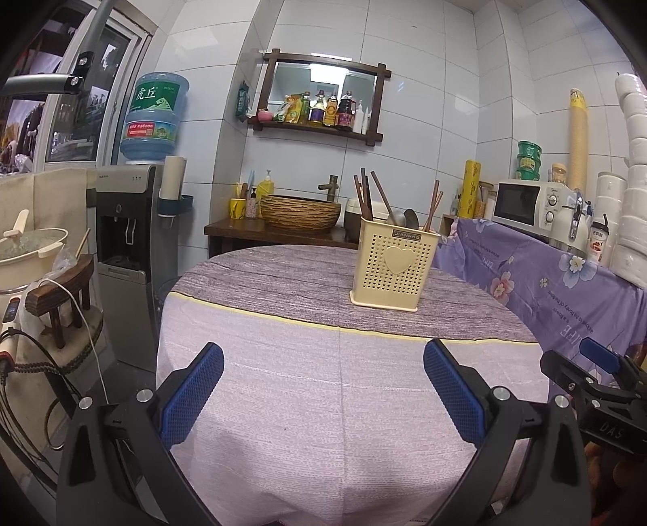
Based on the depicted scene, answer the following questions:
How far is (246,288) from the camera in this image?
443 millimetres

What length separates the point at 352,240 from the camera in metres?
1.031

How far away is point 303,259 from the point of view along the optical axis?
67.0cm

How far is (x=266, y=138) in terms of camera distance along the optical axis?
1.262 m

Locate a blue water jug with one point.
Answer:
(156, 117)

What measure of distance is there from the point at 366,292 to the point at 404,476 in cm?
32.9

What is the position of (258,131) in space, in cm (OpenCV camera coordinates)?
(-38.3, -81.7, 124.5)

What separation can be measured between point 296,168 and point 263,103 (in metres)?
0.459

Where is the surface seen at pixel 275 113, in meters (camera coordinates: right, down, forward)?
(-0.272, -0.883, 1.162)

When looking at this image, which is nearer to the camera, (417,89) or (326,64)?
(326,64)

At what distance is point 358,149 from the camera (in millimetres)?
1311

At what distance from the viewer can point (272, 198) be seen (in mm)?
1004

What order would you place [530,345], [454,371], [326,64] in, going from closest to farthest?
[454,371] < [530,345] < [326,64]

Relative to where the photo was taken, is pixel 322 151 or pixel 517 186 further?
pixel 322 151

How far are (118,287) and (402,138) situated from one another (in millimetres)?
1681

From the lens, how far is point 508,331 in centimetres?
39.4

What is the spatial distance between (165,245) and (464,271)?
4.556ft

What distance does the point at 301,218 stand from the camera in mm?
1009
